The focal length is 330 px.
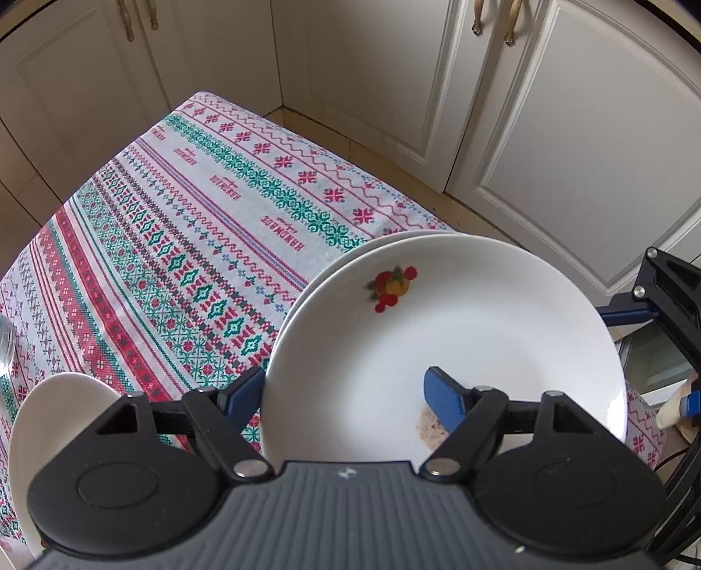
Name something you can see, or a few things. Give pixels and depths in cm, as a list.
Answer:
- white plate [459, 333]: 16.0 cm

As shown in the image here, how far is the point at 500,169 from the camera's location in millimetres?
648

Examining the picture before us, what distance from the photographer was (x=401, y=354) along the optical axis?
6.23 inches

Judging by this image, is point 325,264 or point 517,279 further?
point 325,264

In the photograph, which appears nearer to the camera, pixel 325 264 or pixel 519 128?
pixel 325 264

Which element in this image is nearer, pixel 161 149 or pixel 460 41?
pixel 161 149

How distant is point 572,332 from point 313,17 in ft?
2.921

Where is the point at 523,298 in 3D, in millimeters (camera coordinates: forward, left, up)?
(155, -94, -2)

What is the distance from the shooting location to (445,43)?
1.567 ft

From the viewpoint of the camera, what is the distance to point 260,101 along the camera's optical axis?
2.979ft

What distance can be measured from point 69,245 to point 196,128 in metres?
0.172

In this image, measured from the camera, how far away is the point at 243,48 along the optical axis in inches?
27.56

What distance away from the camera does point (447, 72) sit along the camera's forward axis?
53.2cm

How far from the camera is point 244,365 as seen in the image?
0.607ft

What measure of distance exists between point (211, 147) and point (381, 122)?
0.644 m

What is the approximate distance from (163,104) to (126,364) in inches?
31.09

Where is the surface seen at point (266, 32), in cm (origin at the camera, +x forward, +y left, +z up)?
(70.4, 23.6, 77.0)

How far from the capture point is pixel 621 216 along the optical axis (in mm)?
481
